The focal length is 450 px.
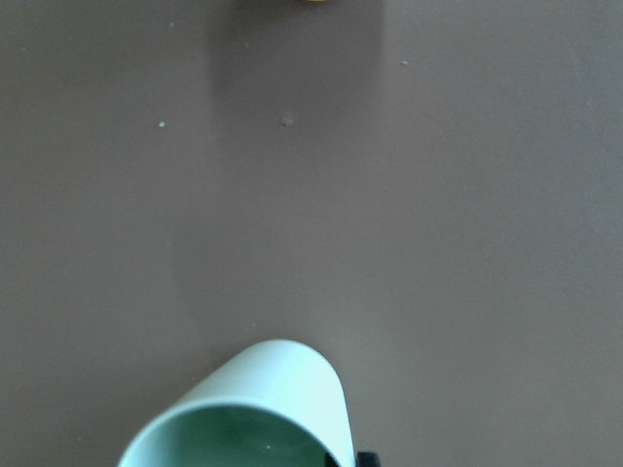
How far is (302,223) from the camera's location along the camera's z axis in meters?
0.21

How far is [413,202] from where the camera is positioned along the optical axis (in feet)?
0.65

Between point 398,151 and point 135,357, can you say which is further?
point 135,357

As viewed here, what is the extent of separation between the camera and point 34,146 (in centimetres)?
21.9

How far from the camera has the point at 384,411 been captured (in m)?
0.21

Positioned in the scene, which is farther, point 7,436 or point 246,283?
point 7,436

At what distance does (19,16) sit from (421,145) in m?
0.20

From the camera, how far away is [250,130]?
0.673ft

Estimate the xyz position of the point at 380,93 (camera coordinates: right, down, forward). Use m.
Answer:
(0.029, -0.060, 0.197)

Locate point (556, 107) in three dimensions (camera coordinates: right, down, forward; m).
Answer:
(0.102, -0.052, 0.188)

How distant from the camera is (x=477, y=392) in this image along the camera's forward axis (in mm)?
202

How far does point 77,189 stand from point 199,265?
7.1 cm

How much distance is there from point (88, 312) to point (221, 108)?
120 mm

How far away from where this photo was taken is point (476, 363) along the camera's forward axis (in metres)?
0.20

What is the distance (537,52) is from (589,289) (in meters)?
0.10

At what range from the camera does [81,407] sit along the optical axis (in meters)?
0.23

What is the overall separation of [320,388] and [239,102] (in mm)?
128

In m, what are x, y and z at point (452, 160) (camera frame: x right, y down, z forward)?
(0.060, -0.031, 0.195)

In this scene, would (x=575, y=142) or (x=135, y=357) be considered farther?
(x=135, y=357)

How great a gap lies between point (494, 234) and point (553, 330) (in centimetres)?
4.9

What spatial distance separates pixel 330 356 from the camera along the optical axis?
0.21 meters
